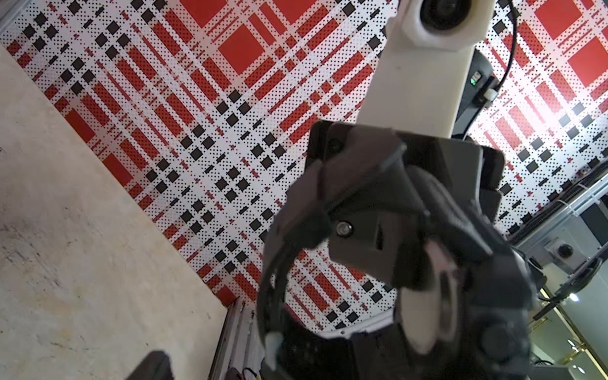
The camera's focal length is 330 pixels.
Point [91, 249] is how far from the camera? That's 42.0 centimetres.
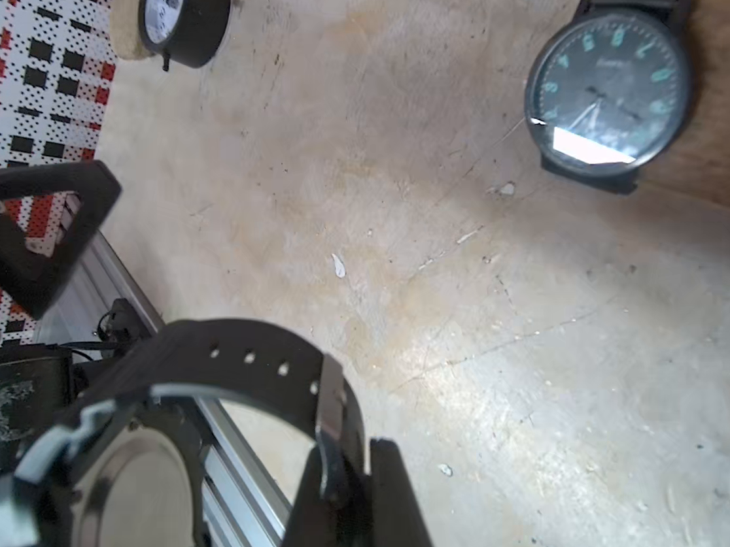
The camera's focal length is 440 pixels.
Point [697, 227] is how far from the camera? That's 17.8 centimetres.
